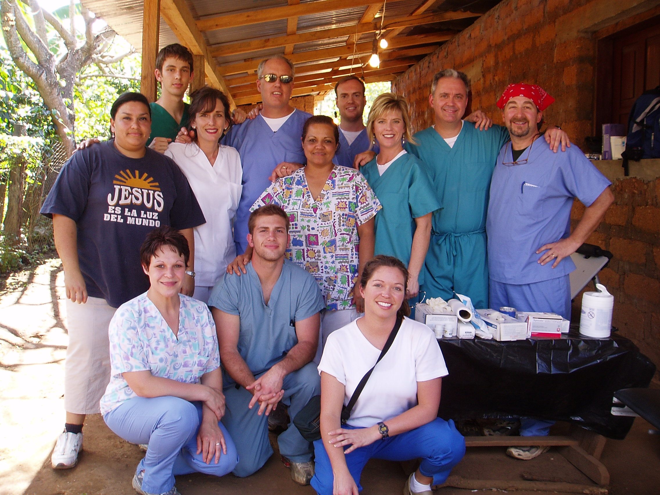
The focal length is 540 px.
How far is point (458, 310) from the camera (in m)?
2.469
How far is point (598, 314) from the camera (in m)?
2.449
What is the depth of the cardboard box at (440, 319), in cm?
243.9
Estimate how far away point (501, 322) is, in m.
2.418
